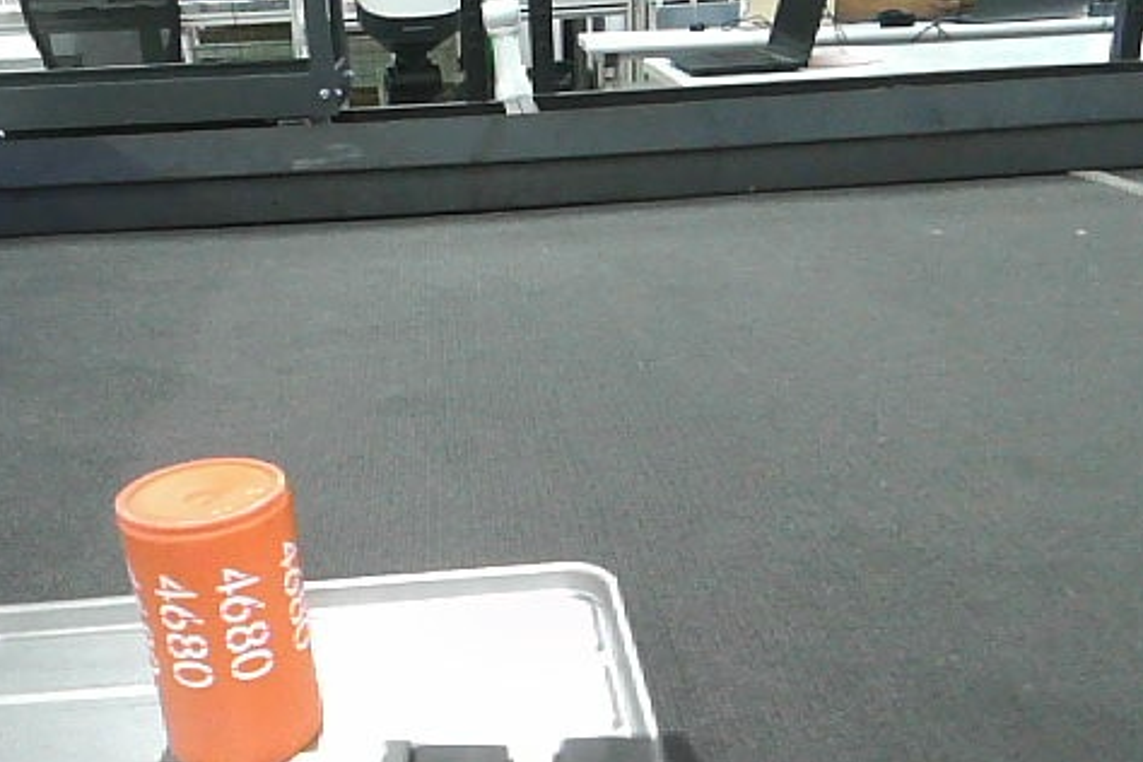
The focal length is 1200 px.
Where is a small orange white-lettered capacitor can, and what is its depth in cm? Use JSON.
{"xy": [213, 551], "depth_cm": 31.4}
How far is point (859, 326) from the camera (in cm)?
67.9
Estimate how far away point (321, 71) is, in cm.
163.2
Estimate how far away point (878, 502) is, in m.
0.477
